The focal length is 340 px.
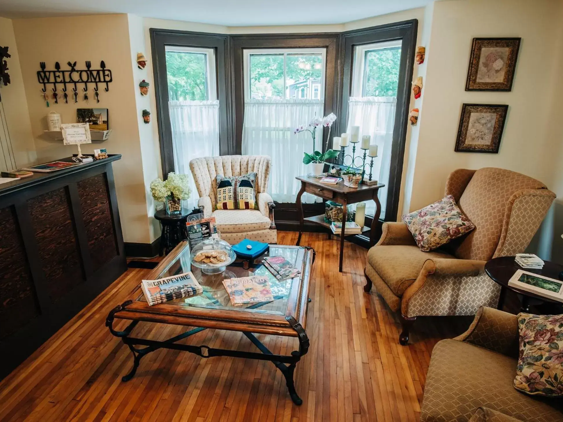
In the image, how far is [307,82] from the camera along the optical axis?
3.81m

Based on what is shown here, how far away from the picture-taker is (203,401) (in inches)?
72.3

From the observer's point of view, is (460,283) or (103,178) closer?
(460,283)

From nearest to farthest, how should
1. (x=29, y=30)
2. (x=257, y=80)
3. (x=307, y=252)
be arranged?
(x=307, y=252) → (x=29, y=30) → (x=257, y=80)

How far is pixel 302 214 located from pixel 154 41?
2291mm

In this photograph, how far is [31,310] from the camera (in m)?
2.17

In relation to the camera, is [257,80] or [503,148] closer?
[503,148]

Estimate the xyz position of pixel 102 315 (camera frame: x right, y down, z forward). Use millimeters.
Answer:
(-1336, 783, 2568)

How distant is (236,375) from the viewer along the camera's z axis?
2.02 meters

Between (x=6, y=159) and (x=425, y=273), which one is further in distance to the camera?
(x=6, y=159)

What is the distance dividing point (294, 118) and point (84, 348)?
9.60 feet

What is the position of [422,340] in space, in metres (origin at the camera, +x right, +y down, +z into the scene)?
(0.97, 0.89, 2.32)

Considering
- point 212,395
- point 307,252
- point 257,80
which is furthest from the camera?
point 257,80

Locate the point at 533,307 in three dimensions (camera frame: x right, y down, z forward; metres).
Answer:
(1.88, 0.72, 2.51)

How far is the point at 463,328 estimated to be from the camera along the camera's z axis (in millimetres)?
2408

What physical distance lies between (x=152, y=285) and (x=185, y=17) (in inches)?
103

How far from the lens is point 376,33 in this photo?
10.8ft

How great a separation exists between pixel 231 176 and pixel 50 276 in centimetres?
191

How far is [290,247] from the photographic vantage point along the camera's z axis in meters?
2.60

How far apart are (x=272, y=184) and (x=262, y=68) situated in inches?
52.1

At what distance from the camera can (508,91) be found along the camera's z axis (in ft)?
8.94

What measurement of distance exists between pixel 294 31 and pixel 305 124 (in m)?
0.97

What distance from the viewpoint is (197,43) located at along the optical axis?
3.56 m
